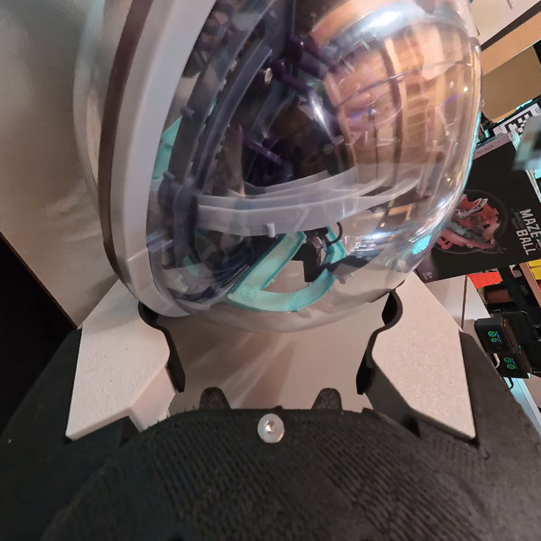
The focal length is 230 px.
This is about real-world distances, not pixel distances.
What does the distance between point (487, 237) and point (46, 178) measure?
48.7 cm

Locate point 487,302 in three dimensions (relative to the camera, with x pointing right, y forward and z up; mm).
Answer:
(2934, 3068, -428)

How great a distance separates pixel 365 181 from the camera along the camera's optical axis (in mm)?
61

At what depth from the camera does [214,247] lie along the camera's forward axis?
6.6cm

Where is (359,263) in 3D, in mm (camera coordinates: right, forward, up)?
(29, 74, 2)

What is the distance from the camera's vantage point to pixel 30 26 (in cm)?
14.2

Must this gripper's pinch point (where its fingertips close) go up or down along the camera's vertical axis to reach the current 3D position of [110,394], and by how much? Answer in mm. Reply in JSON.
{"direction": "down", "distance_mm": 47}

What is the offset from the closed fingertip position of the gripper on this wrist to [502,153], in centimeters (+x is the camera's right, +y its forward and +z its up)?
(29.7, 13.8, 13.5)

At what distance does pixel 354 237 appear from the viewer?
6.8 cm

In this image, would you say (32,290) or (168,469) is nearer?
(168,469)

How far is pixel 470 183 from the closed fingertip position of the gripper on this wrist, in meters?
0.346

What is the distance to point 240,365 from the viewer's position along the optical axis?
163mm

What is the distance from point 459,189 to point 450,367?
5.7cm

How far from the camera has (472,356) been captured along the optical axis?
0.229 ft

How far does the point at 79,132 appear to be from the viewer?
0.073m

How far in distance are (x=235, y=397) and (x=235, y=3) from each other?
0.583ft

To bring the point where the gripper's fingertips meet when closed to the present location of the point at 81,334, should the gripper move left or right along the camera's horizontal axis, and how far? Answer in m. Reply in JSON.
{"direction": "left", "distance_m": 0.063}

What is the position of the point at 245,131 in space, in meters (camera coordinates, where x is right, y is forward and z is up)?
(-0.006, 0.056, 0.034)

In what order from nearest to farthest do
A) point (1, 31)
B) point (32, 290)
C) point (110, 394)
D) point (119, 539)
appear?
point (119, 539) → point (110, 394) → point (32, 290) → point (1, 31)

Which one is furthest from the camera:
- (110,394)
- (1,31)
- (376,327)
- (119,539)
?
(376,327)

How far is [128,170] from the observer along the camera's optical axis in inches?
1.89

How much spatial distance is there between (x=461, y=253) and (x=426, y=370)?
15.48 inches

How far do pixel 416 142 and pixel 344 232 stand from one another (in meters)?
0.030

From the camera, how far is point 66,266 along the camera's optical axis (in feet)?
0.395

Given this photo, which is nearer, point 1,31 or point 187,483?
point 187,483

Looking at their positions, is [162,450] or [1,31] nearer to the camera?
[162,450]

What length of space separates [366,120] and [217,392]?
8.0 cm
